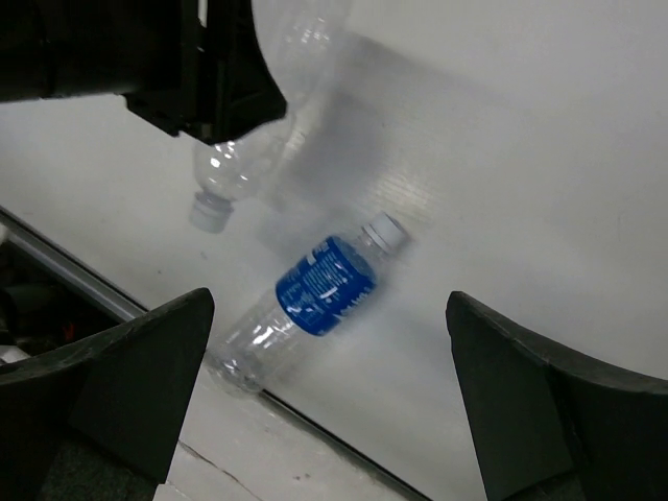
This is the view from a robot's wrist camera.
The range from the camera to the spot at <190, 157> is 42.7 cm.
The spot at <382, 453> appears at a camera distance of 38.5 cm.
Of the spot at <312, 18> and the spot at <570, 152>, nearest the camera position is the spot at <570, 152>.
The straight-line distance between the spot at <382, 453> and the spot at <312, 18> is 41.9 cm.
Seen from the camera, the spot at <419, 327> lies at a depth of 37.2 cm.
